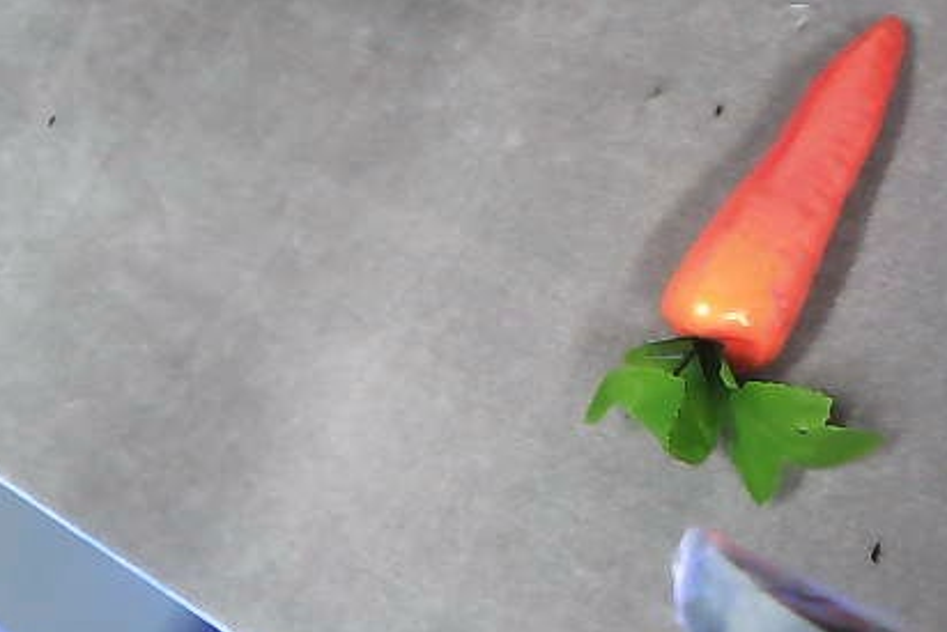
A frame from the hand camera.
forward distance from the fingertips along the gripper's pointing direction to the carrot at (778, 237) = 8.0 inches
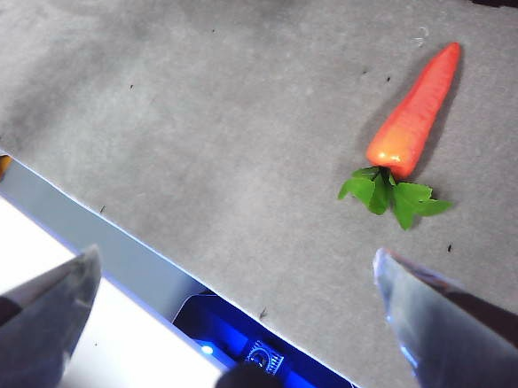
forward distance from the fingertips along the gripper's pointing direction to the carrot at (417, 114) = 8.4 inches
